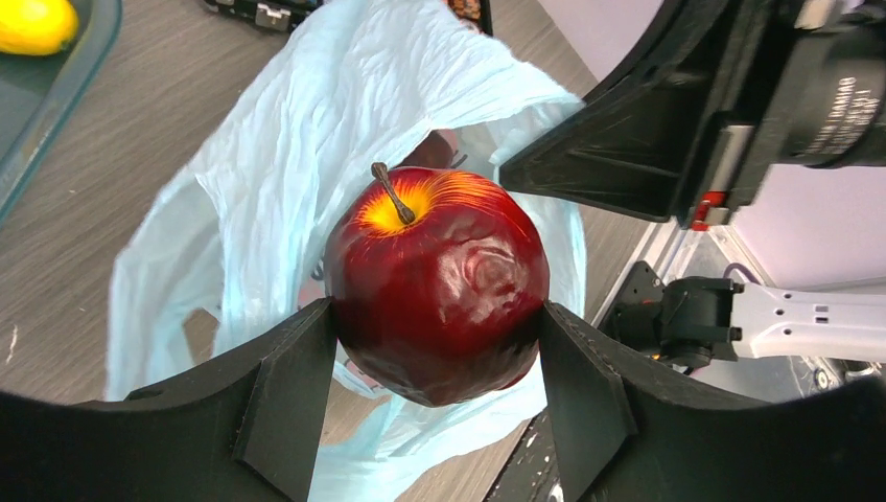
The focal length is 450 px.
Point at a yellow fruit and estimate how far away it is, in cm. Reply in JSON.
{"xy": [35, 28], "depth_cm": 30.3}
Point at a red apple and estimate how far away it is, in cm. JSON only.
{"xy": [438, 274], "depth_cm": 11.9}
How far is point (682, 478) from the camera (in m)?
0.060
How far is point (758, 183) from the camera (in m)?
0.177
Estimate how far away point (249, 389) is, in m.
0.081
